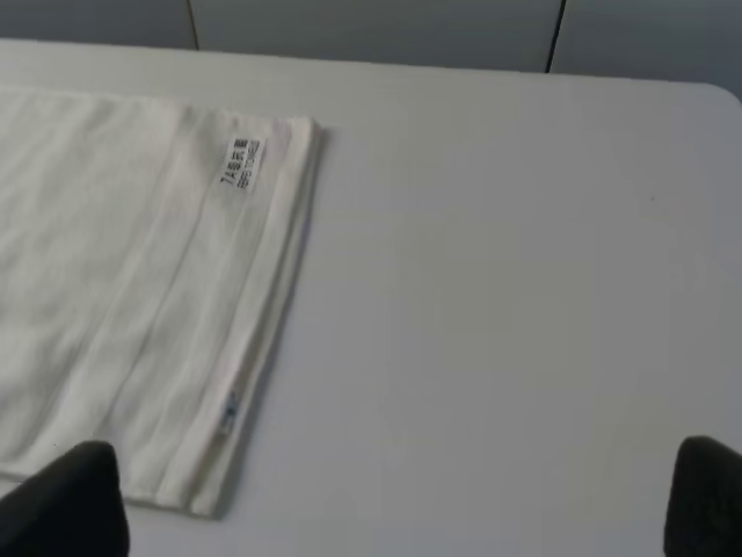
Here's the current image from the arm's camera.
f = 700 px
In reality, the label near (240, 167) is 2.8cm wide.
